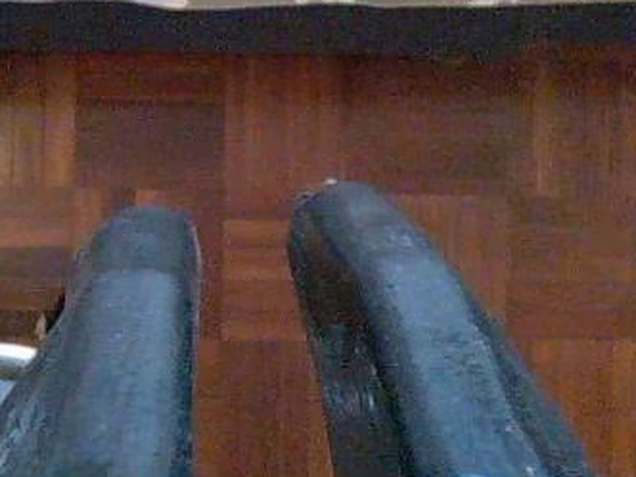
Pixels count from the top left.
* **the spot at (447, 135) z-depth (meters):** 0.727
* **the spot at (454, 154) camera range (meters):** 0.731
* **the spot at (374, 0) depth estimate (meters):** 0.542
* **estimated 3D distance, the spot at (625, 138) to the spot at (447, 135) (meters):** 0.179
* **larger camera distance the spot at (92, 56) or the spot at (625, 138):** spot at (625, 138)
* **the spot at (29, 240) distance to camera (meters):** 0.656
